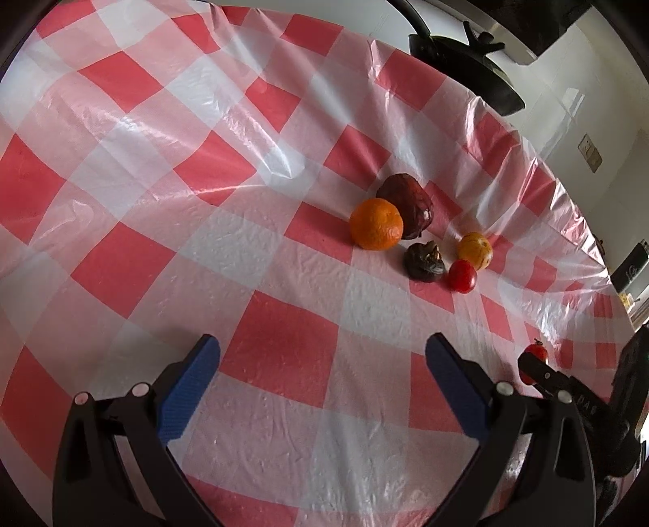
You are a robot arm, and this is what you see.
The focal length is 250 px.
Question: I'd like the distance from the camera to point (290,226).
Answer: 19.6 centimeters

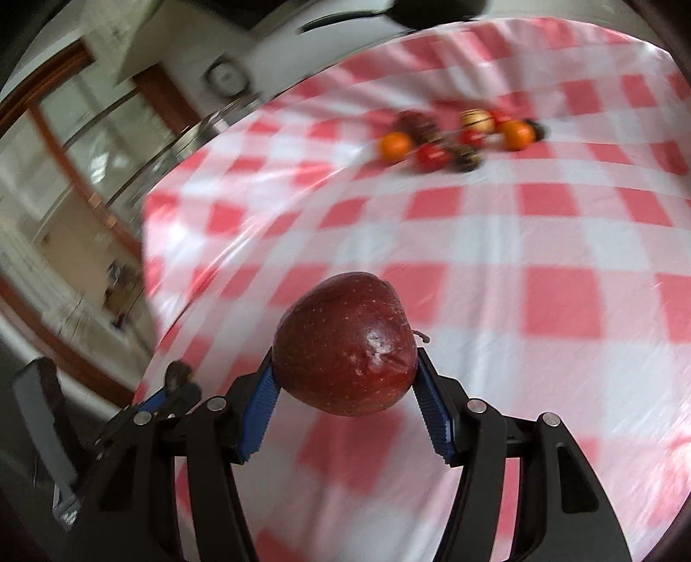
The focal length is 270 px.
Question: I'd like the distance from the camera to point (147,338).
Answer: 221.0 centimeters

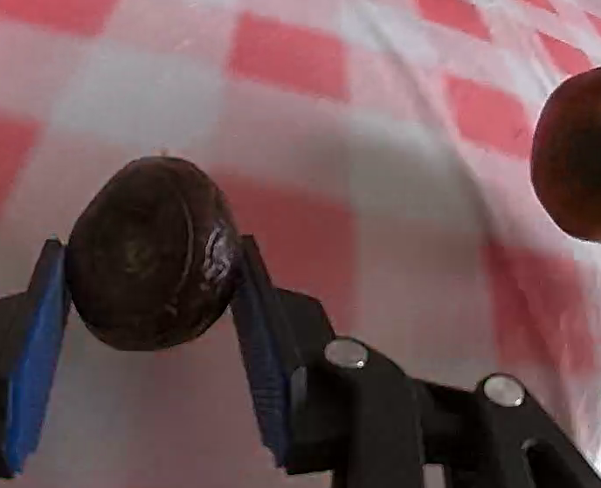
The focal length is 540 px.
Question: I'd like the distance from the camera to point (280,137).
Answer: 20.3 centimeters

